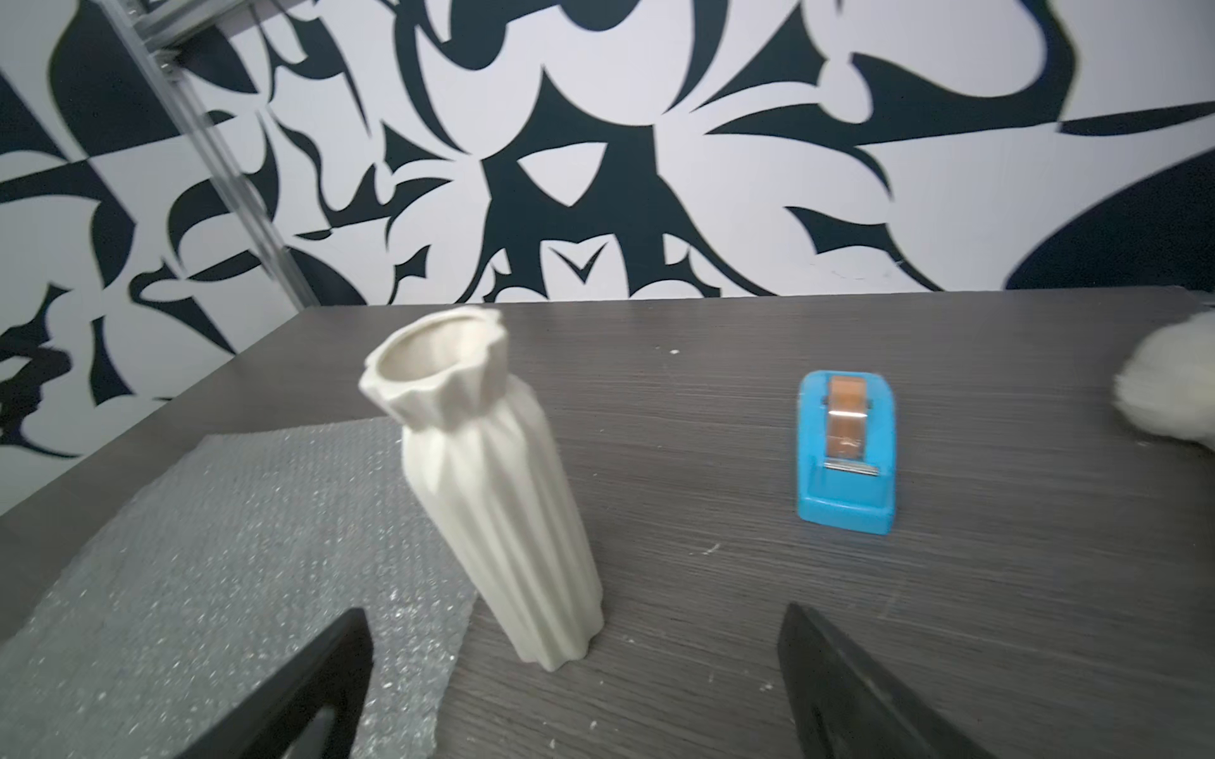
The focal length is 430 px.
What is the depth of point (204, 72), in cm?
66.6
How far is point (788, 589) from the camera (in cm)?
23.9
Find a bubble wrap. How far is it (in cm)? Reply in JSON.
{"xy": [280, 530], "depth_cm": 36.9}
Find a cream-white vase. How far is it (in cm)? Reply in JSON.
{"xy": [478, 449], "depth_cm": 15.4}
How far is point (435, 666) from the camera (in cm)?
24.8
